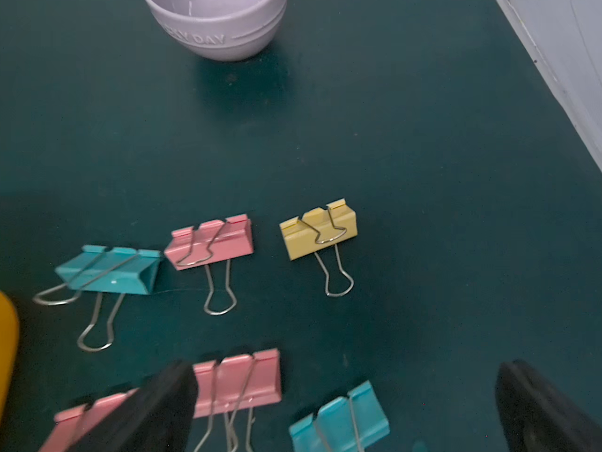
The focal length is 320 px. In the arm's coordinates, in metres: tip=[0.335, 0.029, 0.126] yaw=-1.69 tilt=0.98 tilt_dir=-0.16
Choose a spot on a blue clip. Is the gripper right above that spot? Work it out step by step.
Blue clip: at (332, 421)
Where the gripper would land: (329, 386)
Offset right in the image ≈ 0.002 m
Offset up in the image ≈ -0.016 m
Image right, in the arm's axes = (cos(yaw), sin(yaw)) = (cos(-1.69), sin(-1.69)) = (-0.119, -0.993)
Image up, in the arm's axes = (-sin(yaw), cos(yaw)) = (0.993, -0.119)
Move = offset right × image right + offset up × image up = 0.002 × (-0.119, -0.993) + (-0.016) × (0.993, -0.119) = (-0.016, 0.000) m
Target = tip + move = (0.335, 0.029) + (-0.016, 0.000) = (0.319, 0.029) m
Length of the move = √((-0.016)² + 0.000²) = 0.016 m
Lined up (within 0.02 m)? 0.016 < 0.02, so yes
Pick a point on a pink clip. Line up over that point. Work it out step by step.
Pink clip: at (219, 241)
Where the gripper would land: (329, 386)
Offset right in the image ≈ -0.077 m
Offset up in the image ≈ 0.080 m
Image right, in the arm's axes = (cos(yaw), sin(yaw)) = (cos(-1.69), sin(-1.69)) = (-0.119, -0.993)
Image up, in the arm's axes = (-sin(yaw), cos(yaw)) = (0.993, -0.119)
Move = offset right × image right + offset up × image up = -0.077 × (-0.119, -0.993) + 0.080 × (0.993, -0.119) = (0.089, 0.067) m
Target = tip + move = (0.335, 0.029) + (0.089, 0.067) = (0.424, 0.096) m
Length of the move = √(0.089² + 0.067²) = 0.111 m
Lined up before the move (within 0.02 m)? 0.111 ≥ 0.02, so no
